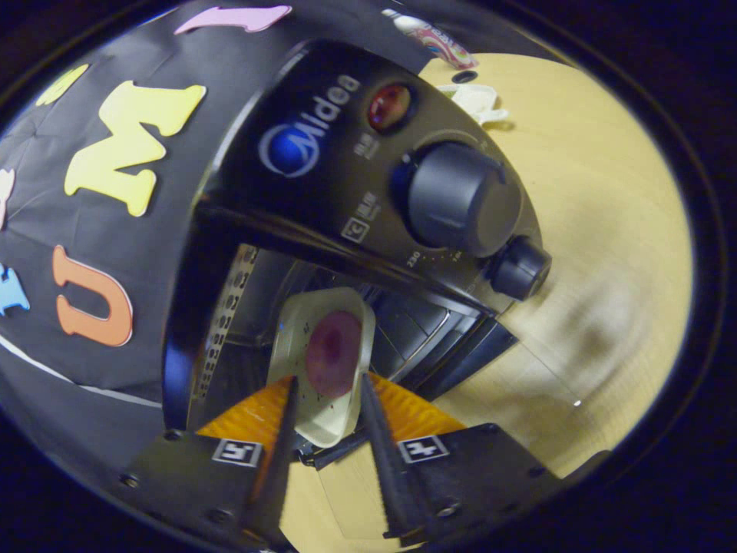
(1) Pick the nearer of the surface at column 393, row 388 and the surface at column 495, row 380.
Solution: The surface at column 393, row 388
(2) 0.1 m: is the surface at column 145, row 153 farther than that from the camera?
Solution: Yes
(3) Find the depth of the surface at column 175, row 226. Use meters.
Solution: ~0.37 m
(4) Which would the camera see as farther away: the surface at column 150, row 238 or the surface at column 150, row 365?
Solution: The surface at column 150, row 365
